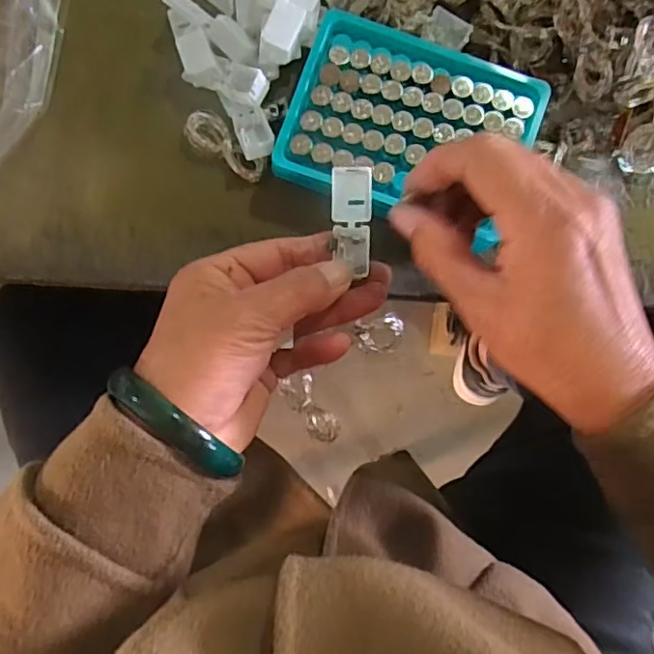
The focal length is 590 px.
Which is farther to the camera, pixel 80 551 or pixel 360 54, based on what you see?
pixel 360 54

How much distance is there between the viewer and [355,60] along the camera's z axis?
318mm

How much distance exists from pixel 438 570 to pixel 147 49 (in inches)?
14.03

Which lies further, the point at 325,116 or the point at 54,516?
the point at 325,116

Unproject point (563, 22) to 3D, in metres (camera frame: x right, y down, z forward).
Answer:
(0.129, -0.166, 0.322)

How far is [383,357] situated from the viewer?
40.26 inches

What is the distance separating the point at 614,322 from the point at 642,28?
0.170m

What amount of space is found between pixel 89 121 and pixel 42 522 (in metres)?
0.225

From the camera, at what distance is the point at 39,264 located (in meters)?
0.335

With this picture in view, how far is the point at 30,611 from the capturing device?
222 millimetres

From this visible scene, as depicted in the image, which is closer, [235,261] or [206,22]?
[235,261]

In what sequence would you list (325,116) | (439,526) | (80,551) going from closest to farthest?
(80,551) → (325,116) → (439,526)

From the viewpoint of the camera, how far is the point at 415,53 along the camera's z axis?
1.053 feet

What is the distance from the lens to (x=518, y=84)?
12.46 inches

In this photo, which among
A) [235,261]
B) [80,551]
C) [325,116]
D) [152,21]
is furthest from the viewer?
[152,21]

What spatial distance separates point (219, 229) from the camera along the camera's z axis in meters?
0.341

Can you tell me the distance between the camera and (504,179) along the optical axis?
22.0 cm

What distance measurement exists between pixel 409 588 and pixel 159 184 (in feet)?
0.827

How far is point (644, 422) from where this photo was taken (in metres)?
0.228

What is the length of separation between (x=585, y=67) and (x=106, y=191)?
0.277 m

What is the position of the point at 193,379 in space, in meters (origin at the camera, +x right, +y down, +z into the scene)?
(-0.054, 0.021, 0.239)

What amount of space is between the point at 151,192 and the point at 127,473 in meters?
0.176

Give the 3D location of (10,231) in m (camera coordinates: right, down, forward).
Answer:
(-0.180, -0.054, 0.335)
